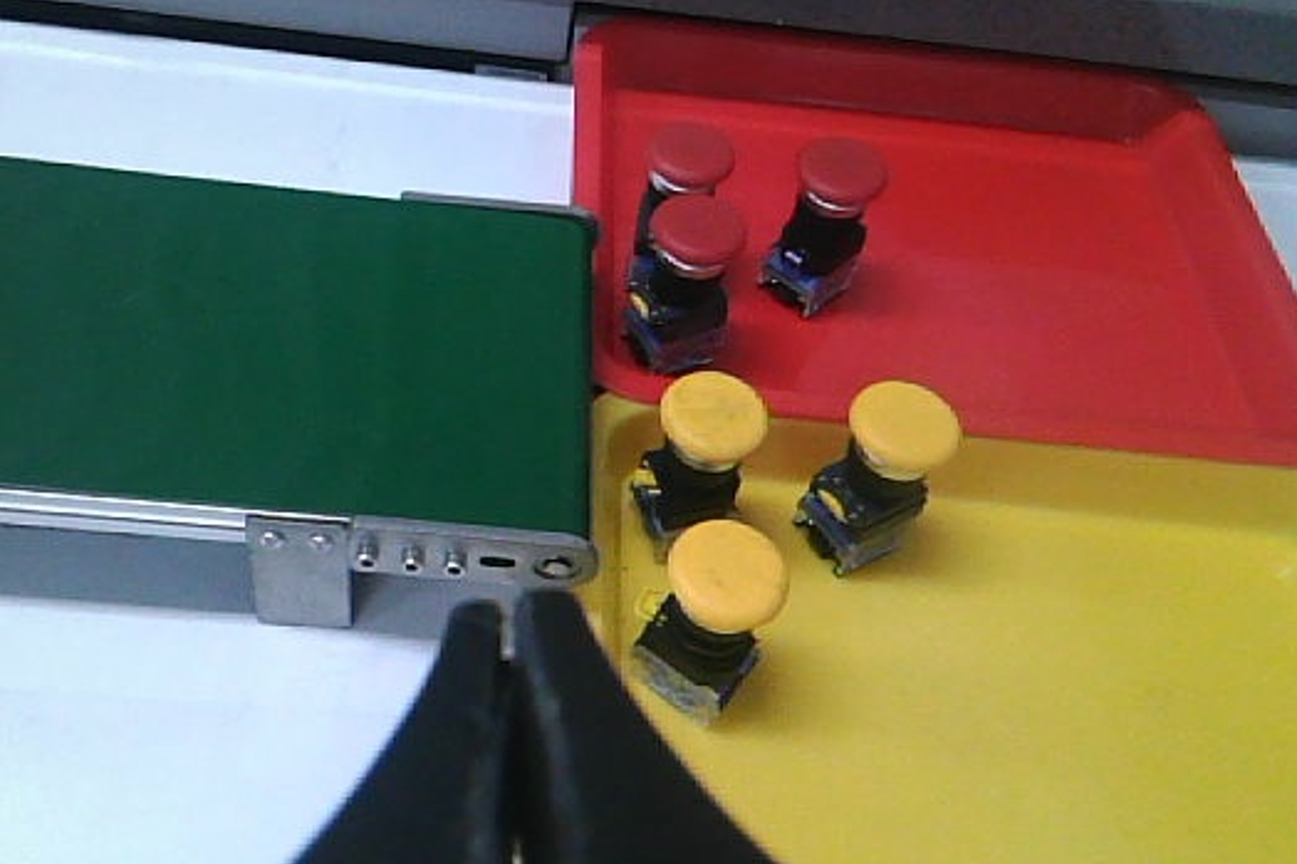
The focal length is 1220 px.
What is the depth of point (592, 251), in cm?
48.4
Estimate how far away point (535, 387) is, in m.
0.432
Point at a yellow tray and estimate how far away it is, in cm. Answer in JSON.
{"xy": [1018, 741], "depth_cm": 43.3}
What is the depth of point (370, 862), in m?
0.072
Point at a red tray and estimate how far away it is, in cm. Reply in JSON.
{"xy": [1072, 271], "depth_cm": 59.1}
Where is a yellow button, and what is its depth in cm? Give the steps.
Pixel: (726, 568)
Edge pixels: (669, 576), (785, 576)
Apparent size = 785 − 669 = 116 px
True size ≈ 3.6 cm
Depth = focal length × true size ÷ apparent size = 1220 × 3.6 ÷ 116 = 37.9 cm
